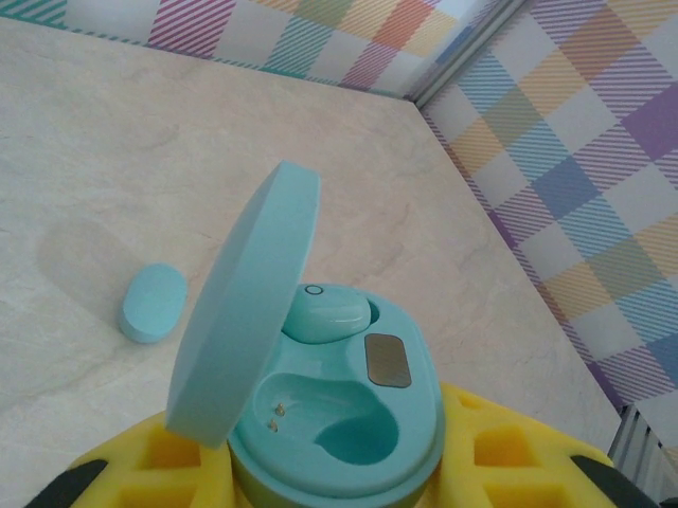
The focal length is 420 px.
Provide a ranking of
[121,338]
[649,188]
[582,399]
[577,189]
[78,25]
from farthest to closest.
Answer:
1. [577,189]
2. [649,188]
3. [582,399]
4. [78,25]
5. [121,338]

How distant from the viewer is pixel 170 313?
30.4 cm

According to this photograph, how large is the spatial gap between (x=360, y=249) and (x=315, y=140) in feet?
0.582

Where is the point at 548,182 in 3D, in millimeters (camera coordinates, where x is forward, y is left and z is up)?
(795, -414, 140)

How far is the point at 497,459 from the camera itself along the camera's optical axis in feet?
0.226

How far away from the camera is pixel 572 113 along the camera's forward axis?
2.461ft

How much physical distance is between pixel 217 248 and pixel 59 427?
187mm

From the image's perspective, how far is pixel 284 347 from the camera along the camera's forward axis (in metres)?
0.081

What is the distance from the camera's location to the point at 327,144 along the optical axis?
1.955 feet

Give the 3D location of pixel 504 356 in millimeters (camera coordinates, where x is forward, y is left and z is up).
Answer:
(582, -242, -142)

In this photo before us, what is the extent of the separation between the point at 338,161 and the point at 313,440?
547 millimetres

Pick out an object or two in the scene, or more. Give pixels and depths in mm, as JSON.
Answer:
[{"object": "open light-blue charging case", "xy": [408, 423], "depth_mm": 68}, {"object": "lid", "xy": [244, 318], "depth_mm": 54}, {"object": "oval case", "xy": [154, 303], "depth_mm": 300}]

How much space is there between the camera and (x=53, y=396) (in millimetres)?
257

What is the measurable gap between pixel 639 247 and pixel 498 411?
81.4cm

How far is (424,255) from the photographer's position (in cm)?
59.4

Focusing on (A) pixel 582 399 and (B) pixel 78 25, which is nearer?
(B) pixel 78 25

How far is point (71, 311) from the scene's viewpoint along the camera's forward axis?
28.8 cm

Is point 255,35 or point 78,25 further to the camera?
point 255,35
